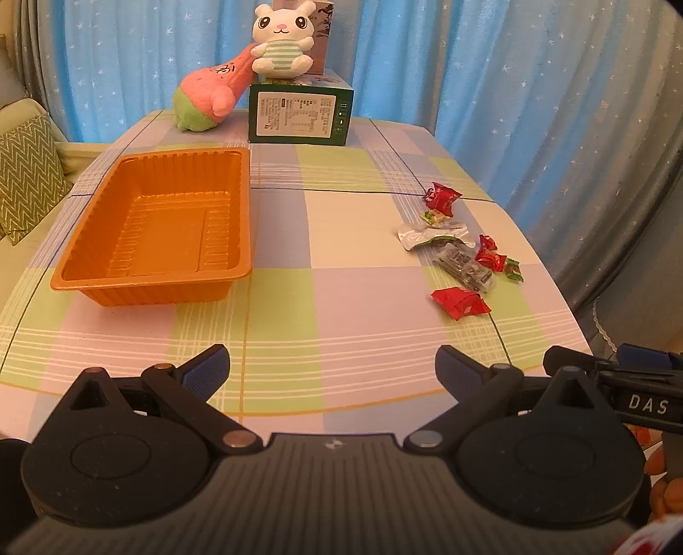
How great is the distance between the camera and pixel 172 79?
828 mm

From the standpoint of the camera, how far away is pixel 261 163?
54.0 cm

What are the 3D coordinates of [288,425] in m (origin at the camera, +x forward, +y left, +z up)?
(0.249, 0.039, -0.132)

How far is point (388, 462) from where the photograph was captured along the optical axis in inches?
2.10

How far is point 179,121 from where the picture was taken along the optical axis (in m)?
0.594

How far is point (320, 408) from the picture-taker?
0.265 meters

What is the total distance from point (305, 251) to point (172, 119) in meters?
0.578

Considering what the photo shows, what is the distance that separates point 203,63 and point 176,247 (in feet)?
2.524

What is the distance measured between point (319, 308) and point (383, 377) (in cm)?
10.1

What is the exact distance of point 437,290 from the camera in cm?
36.5

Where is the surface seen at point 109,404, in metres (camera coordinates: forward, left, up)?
(0.062, 0.057, -0.034)

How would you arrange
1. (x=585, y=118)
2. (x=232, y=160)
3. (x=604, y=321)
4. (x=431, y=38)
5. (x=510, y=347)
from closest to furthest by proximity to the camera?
(x=510, y=347) → (x=232, y=160) → (x=431, y=38) → (x=585, y=118) → (x=604, y=321)

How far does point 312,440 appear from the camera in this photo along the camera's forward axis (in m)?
0.060

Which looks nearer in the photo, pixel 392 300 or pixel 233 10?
pixel 392 300

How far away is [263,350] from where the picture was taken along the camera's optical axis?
0.296m

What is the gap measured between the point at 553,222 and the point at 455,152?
0.491 m

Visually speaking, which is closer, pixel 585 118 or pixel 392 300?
pixel 392 300

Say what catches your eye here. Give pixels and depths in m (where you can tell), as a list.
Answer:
- green box [298, 111]: 0.569 m
- empty orange plastic tray [106, 238]: 0.332 m
- zigzag cushion [25, 175]
- white bunny plush [281, 41]: 0.494 m
- silver-green pouch [431, 234]: 0.434 m
- pink-green plush [209, 96]: 0.555 m
